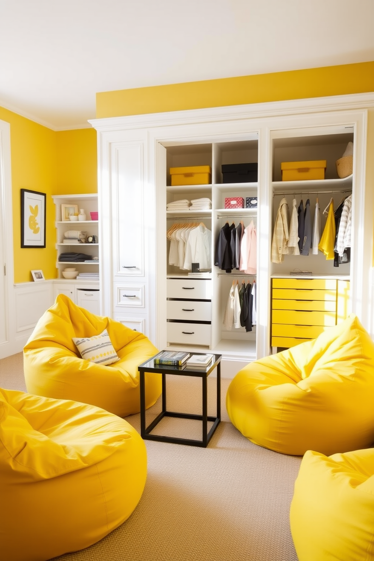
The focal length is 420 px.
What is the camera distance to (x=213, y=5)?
9.53 ft

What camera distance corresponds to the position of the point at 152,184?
14.2 feet

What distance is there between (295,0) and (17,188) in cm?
364

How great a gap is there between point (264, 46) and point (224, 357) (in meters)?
2.87

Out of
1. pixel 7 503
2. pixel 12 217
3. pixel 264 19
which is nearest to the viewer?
pixel 7 503

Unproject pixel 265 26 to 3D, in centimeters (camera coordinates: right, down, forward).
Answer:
(59, -191, 319)

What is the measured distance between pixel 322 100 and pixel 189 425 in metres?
3.03

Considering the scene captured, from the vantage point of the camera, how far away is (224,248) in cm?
458

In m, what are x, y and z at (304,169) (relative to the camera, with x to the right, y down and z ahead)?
(1.21, -1.14, 4.35)

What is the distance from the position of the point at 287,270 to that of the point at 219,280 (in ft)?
2.62

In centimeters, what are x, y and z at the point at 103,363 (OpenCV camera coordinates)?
(-67, 67, 340)

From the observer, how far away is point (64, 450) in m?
1.84

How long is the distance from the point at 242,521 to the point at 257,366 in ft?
3.96

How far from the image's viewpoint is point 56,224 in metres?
5.77

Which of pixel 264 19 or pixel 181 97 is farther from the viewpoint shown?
pixel 181 97

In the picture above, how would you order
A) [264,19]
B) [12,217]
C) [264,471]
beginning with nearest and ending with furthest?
1. [264,471]
2. [264,19]
3. [12,217]

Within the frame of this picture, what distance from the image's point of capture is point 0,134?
15.5 feet

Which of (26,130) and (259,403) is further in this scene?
(26,130)

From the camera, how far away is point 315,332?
421 cm

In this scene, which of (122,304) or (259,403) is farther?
(122,304)

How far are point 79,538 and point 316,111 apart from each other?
12.2ft

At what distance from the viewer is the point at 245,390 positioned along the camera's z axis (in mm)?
2795

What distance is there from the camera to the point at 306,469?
183 centimetres
